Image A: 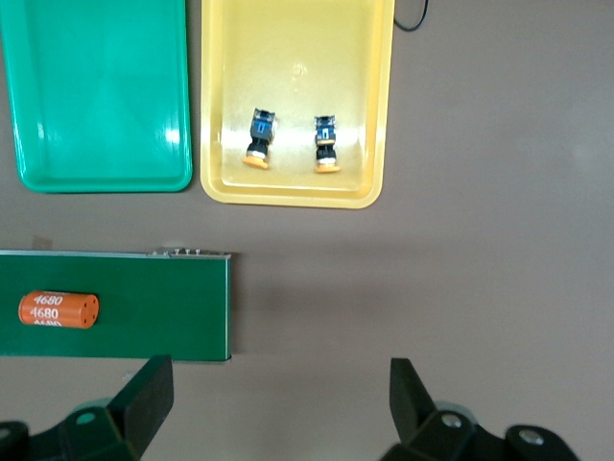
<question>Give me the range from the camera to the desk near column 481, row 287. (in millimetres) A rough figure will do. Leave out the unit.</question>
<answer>596</answer>
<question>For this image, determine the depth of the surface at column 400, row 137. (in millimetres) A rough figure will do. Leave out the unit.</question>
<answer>561</answer>
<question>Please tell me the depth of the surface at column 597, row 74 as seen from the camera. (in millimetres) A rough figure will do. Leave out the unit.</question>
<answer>553</answer>
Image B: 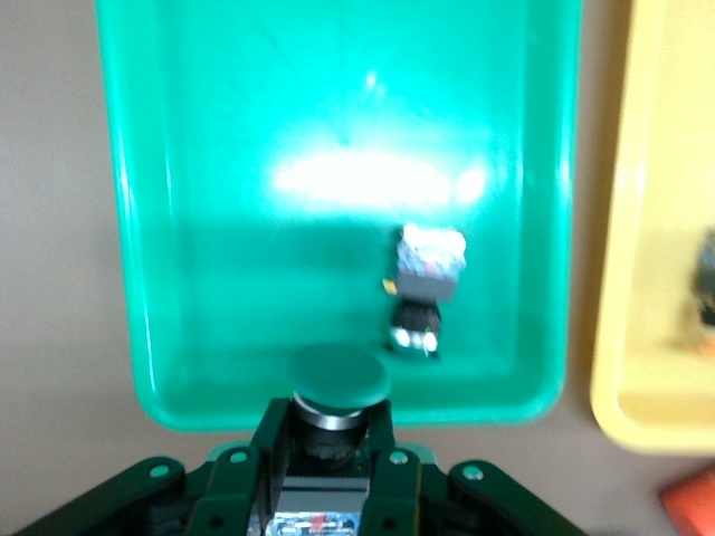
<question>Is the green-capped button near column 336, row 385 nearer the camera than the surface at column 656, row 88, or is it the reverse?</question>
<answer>green-capped button near column 336, row 385</answer>
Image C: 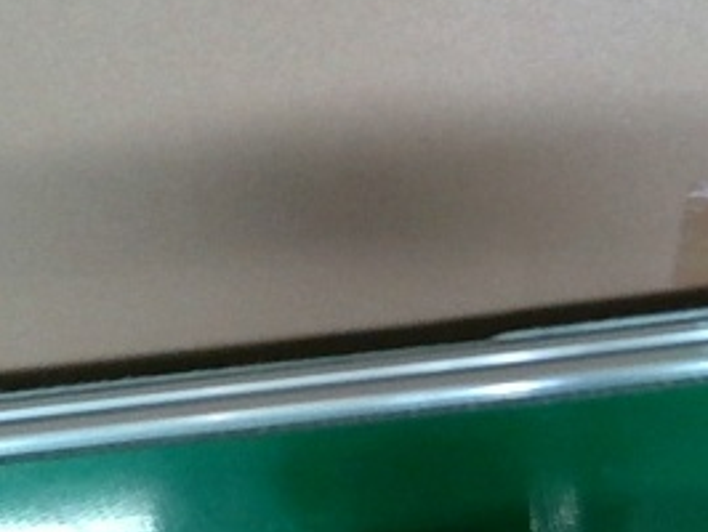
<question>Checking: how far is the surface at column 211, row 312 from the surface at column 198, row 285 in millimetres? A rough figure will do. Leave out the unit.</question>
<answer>7</answer>
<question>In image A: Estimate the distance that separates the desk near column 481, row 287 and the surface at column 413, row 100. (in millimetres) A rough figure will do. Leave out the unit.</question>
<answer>314</answer>
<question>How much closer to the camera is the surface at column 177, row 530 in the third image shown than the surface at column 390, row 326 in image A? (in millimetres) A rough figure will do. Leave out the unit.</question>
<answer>386</answer>
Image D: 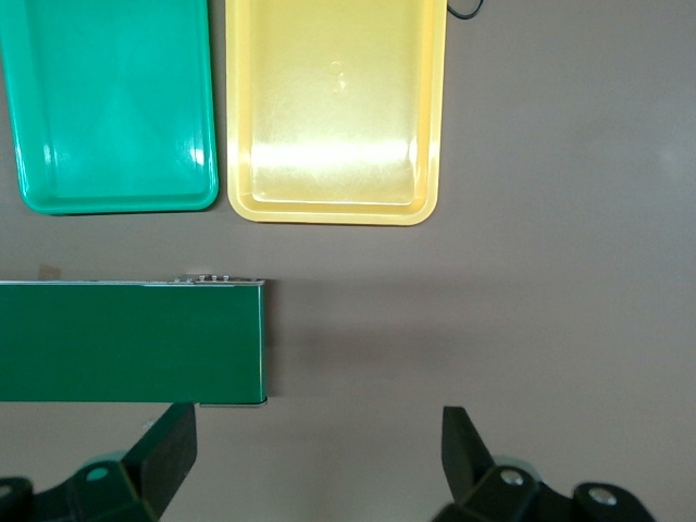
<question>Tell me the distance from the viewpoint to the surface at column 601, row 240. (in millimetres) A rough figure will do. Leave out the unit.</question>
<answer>568</answer>
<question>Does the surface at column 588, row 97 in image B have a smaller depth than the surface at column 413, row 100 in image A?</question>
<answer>yes</answer>
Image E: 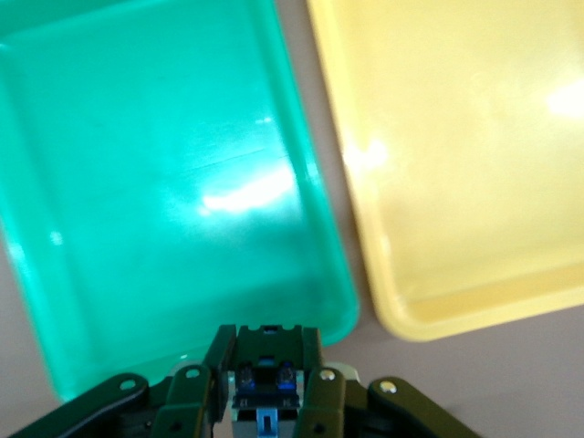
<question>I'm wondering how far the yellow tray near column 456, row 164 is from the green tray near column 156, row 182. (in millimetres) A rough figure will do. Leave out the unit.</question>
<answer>258</answer>
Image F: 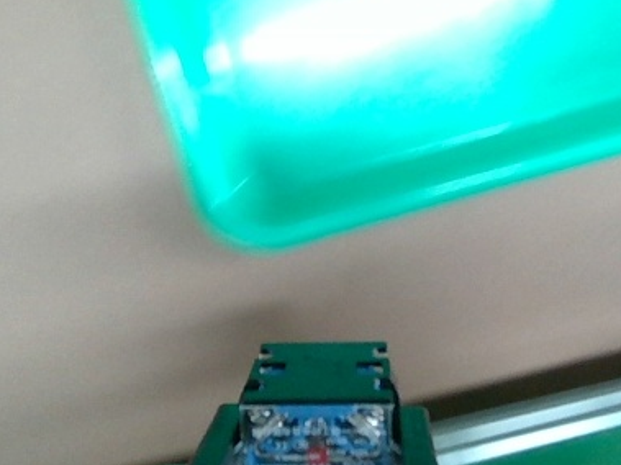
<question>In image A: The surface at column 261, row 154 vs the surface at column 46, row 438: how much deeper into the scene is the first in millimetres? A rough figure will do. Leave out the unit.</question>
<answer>422</answer>
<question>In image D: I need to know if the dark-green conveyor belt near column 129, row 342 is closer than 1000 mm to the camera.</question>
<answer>yes</answer>
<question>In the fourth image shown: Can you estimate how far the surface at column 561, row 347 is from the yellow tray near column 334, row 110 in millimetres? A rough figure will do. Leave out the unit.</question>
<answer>450</answer>
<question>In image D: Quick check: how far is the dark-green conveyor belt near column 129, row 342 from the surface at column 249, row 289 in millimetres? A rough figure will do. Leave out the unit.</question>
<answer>161</answer>
